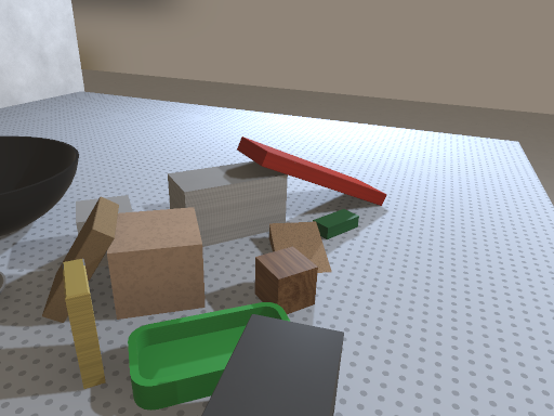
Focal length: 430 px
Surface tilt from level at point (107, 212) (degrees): 33
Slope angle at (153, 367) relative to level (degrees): 0
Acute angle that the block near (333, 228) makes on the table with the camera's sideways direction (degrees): 40
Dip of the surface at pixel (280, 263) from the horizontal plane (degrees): 0
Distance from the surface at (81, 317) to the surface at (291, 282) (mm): 136
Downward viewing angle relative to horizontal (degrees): 25
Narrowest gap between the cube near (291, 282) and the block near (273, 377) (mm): 69
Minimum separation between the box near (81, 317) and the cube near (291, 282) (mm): 114
